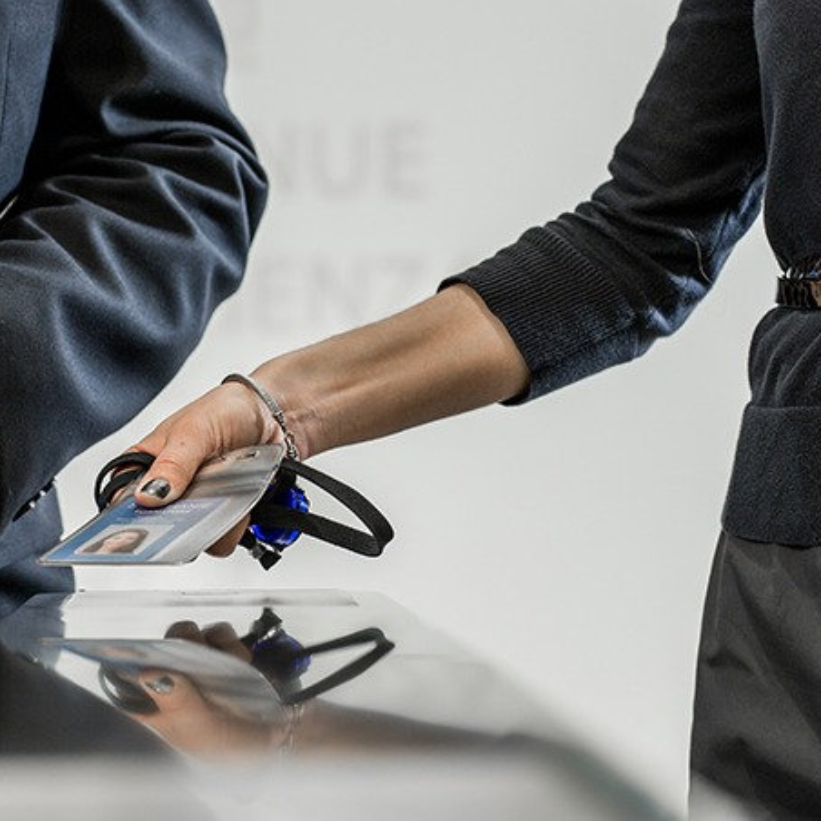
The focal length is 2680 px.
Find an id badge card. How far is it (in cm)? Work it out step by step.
Location: (177, 518)
Edges: (40, 563), (284, 455)
Apparent span = √((284 − 40)² + (563 − 455)²) = 267 px
Actual span ≈ 13.0 cm
Distance = focal length × actual span / apparent span = 2680 × 13.0 / 267 = 130.5 cm
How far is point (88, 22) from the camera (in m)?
1.62
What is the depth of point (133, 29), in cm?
161.4
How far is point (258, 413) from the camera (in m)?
1.53
